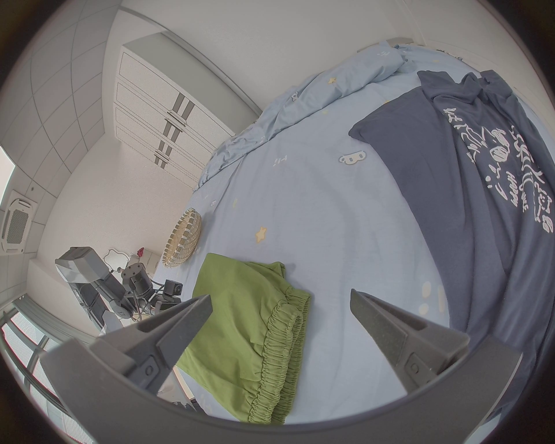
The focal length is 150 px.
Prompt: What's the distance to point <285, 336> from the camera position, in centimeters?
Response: Close to 14.4 centimeters.

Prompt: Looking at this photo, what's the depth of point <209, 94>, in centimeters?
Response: Roughly 104.7 centimeters from the viewpoint.

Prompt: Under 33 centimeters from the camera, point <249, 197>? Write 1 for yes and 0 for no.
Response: 0

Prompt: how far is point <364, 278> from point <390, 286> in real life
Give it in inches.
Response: About 1.2 inches, straight-line.

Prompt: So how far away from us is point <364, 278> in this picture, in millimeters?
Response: Point <364, 278> sits about 150 millimeters away.

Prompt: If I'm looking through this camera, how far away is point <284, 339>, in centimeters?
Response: Roughly 14.3 centimeters from the viewpoint.

